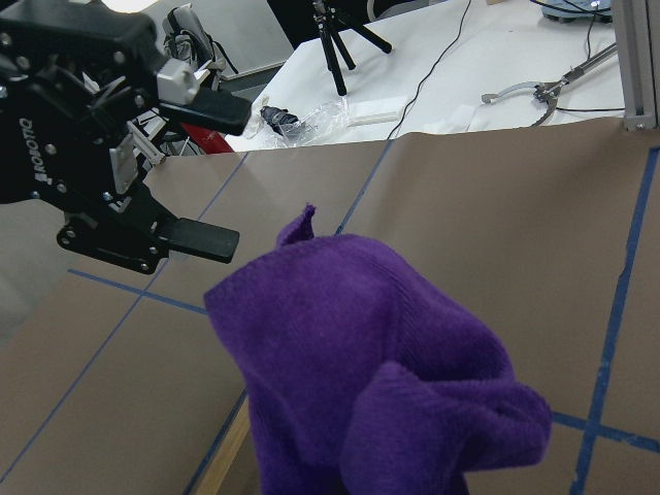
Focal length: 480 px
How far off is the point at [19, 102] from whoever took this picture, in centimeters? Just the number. 24.5
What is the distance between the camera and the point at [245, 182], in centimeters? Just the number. 101.5
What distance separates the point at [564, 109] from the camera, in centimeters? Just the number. 81.3
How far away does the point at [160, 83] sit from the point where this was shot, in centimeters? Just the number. 23.2
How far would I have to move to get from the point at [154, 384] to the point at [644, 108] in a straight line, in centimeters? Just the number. 76.8
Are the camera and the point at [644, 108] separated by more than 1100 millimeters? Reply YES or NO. NO
